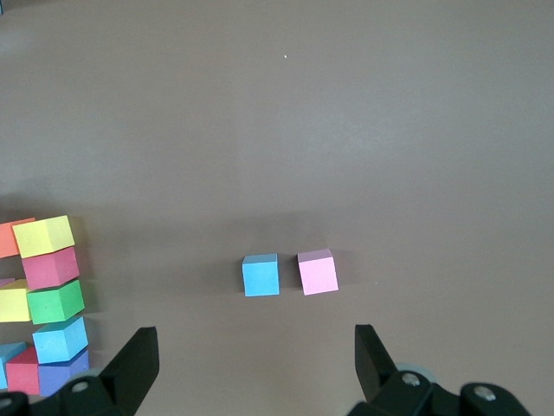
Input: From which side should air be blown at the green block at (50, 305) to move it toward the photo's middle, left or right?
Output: left
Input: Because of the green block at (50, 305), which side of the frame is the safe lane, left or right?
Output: right
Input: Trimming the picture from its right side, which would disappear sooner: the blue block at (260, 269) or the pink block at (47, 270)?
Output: the blue block
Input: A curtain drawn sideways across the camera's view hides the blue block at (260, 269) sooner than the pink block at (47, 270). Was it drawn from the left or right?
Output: right
